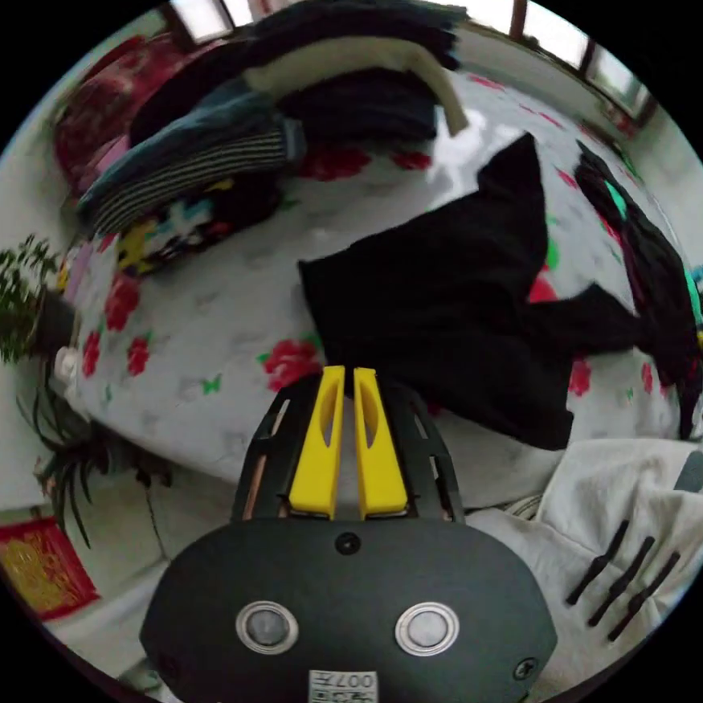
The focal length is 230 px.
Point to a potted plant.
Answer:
[20,313]

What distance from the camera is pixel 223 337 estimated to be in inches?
13.15

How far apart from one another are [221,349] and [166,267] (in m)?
0.27

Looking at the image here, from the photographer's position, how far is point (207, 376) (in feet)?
1.06

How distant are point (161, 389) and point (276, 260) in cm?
31.3

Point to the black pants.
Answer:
(447, 313)

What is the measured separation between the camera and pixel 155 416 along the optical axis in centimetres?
31.5

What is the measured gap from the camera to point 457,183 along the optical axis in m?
0.36

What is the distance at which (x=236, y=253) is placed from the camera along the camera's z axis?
363 mm

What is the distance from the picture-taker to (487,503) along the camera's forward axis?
0.25 meters

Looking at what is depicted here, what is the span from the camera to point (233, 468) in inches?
11.43

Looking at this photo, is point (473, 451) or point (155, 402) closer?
point (473, 451)

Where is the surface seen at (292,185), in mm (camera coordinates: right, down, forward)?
(-119, -340, 385)

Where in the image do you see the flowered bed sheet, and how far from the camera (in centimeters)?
[206,329], 34.0 centimeters

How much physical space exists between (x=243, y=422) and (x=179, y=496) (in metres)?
1.54

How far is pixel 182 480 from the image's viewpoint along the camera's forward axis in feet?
3.62

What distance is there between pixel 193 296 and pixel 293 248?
8.18 inches

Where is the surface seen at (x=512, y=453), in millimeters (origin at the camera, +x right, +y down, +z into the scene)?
(236, 144, 256)

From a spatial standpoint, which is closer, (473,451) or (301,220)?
(473,451)
